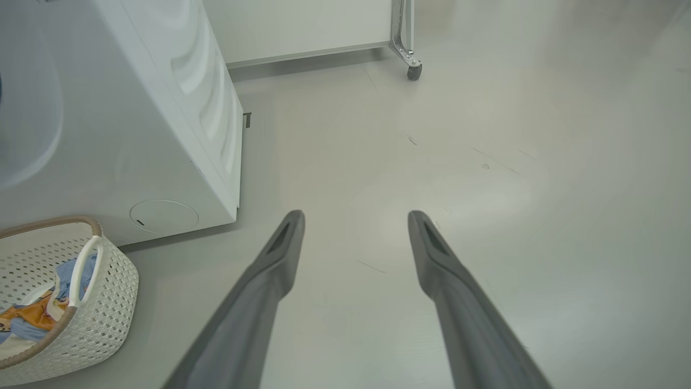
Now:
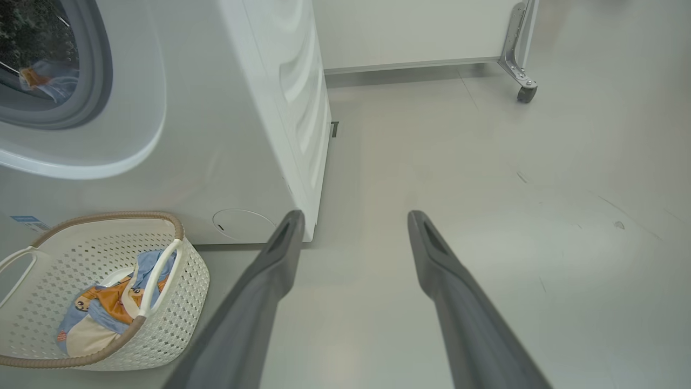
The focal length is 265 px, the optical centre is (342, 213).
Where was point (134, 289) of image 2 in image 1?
[59, 299]
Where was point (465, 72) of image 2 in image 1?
[366, 57]
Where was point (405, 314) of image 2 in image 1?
[328, 267]
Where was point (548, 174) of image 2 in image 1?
[434, 137]
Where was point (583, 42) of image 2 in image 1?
[461, 24]
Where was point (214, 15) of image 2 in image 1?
[95, 19]
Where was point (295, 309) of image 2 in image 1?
[229, 285]
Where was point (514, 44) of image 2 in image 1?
[399, 29]
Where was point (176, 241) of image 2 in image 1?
[94, 237]
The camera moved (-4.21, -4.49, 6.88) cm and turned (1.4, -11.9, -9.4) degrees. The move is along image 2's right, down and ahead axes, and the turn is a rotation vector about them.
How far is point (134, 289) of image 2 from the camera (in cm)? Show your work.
In image 1: (59, 299)
Lens distortion: too large to triangulate
Estimated depth ~ 45.3 cm
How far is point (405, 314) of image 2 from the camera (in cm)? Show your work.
In image 1: (328, 267)
Lens distortion: small
With the camera's turn undone = (328, 267) rotated by (-1.4, 11.9, 9.4) degrees = (374, 276)
Disparity in y = 276 - 314 = -38 px
Pixels from centre = 276 - 213 = 63 px
Depth = (focal length * move down - pixels from centre * move ahead) / disparity = (265 * (-4.49) - 63 * 6.88) / (-38) = (-1189.85 - 433.44) / (-38) = -1623.29 / (-38) = 42.7 cm
